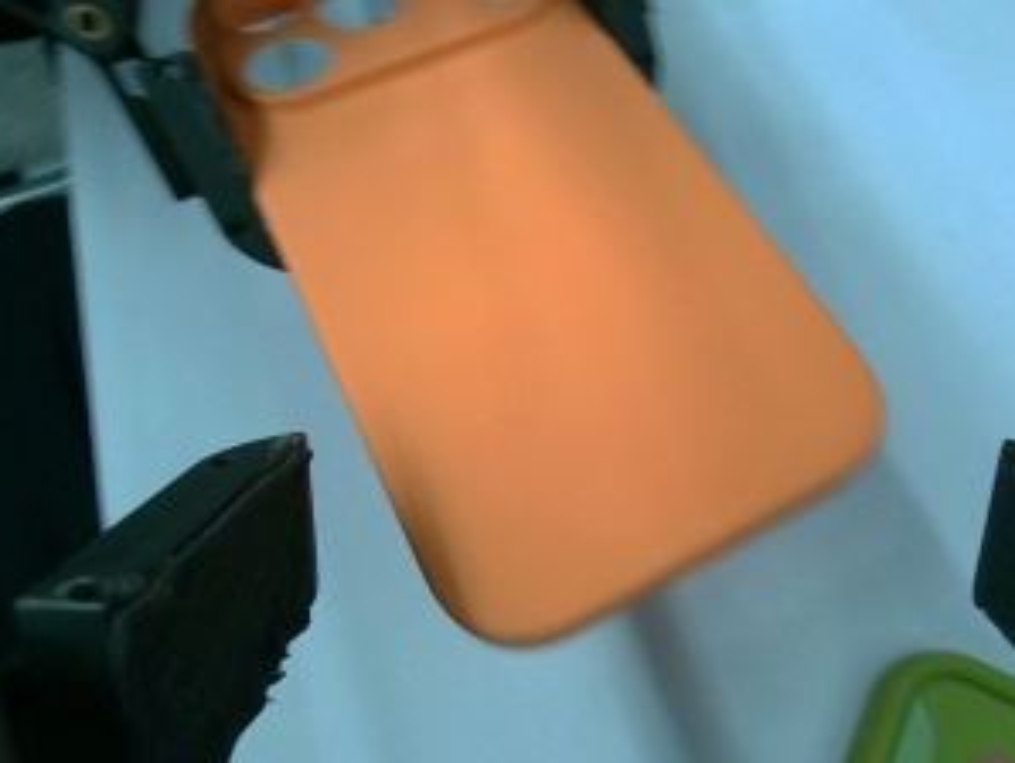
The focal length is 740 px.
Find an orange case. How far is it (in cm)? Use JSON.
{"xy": [604, 372], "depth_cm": 12.4}
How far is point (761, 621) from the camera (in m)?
0.18
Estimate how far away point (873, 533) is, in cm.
18.7
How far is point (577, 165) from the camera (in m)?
0.14
